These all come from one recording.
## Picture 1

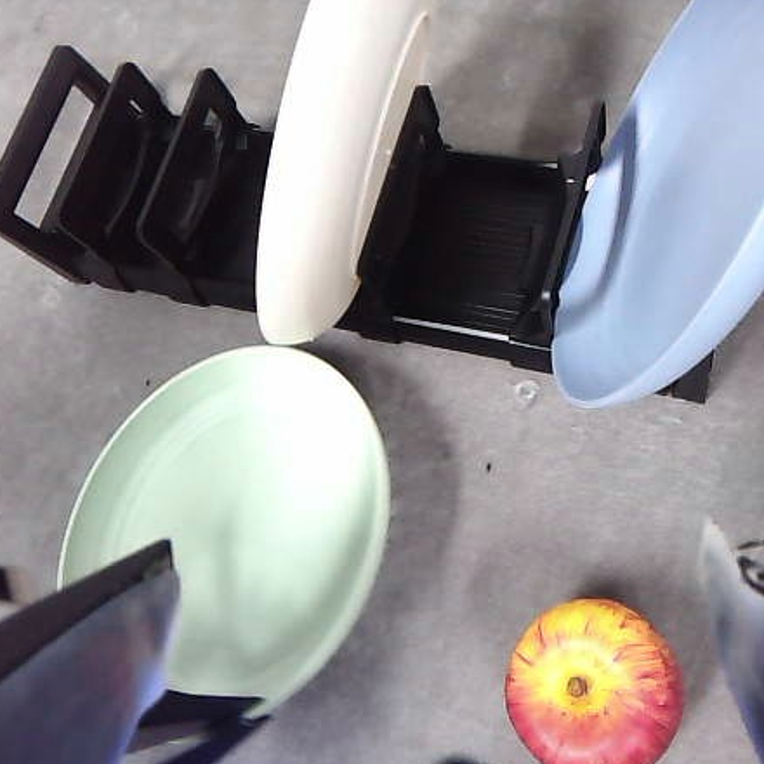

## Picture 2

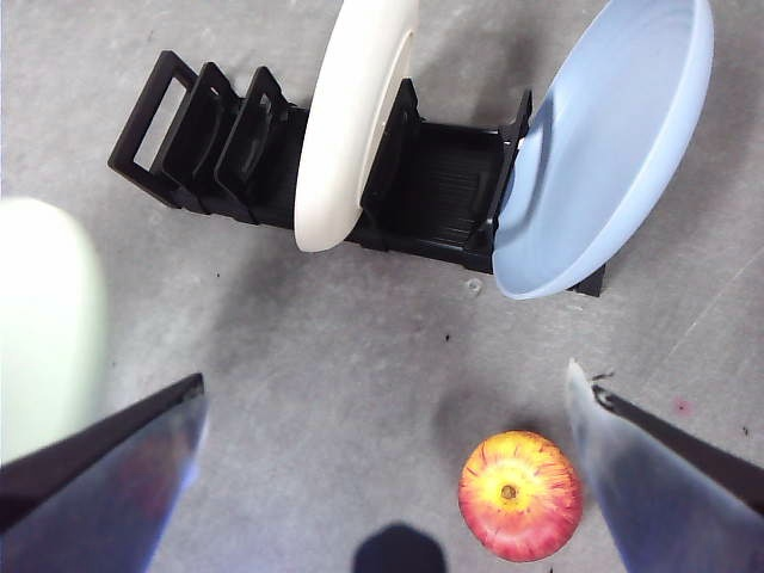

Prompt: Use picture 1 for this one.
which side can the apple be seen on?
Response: right

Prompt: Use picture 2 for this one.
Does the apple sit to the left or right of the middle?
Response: right

